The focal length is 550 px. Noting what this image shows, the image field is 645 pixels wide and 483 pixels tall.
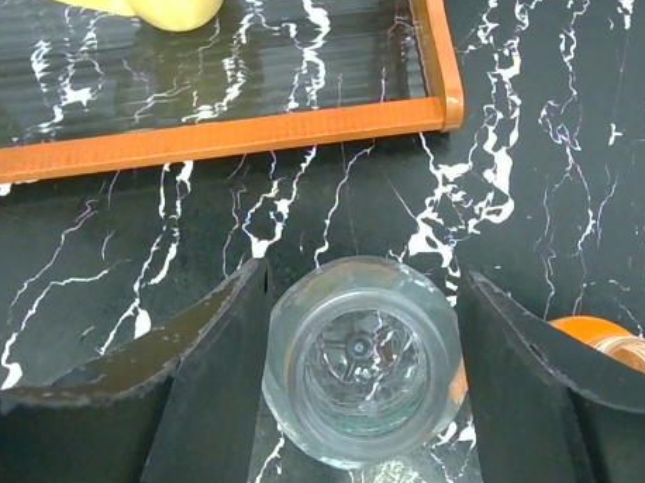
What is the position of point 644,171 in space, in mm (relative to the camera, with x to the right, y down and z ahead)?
(212, -46, 343)

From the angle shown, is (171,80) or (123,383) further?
(171,80)

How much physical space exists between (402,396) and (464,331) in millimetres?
31

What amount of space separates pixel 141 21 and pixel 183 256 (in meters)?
0.168

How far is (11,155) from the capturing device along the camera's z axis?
333 millimetres

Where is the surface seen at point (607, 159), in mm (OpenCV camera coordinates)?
(188, -54, 345)

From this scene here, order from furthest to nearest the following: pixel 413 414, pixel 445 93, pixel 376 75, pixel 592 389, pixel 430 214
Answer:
pixel 376 75
pixel 430 214
pixel 445 93
pixel 413 414
pixel 592 389

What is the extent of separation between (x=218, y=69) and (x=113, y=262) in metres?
0.140

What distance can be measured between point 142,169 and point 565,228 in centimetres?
26.7

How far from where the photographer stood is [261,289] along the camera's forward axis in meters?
0.137

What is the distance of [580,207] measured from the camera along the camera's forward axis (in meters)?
0.338

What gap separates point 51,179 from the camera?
1.157 feet

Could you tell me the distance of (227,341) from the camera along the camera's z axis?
0.105 metres

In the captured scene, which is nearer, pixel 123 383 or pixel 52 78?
pixel 123 383

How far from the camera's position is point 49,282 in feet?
1.104

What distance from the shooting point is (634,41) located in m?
0.366

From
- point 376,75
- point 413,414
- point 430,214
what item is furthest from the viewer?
point 376,75

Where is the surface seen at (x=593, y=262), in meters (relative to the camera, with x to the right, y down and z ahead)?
(0.168, 0.013, 0.329)

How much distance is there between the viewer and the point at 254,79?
36.5 centimetres

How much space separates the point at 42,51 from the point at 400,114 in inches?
9.48

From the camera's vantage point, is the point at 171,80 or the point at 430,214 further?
the point at 171,80

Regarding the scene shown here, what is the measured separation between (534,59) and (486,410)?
1.052 ft

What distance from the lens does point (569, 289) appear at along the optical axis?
1.068 feet
